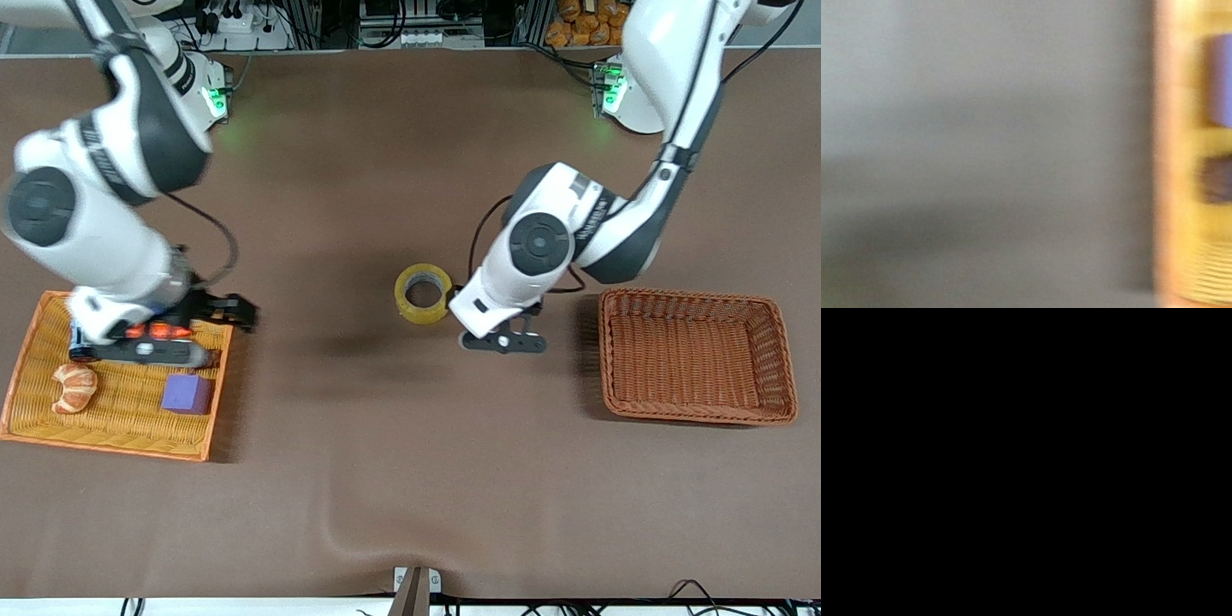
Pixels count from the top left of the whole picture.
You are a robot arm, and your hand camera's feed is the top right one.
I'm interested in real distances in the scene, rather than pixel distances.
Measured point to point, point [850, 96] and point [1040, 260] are 20.2 centimetres apart.
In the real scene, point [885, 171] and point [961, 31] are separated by 12.9 centimetres, point to point.
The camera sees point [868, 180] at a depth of 45.3 centimetres.
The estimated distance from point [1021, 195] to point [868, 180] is 12.5 centimetres.
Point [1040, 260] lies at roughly 44.4 centimetres from the camera.
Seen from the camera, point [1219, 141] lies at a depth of 40.2 centimetres.
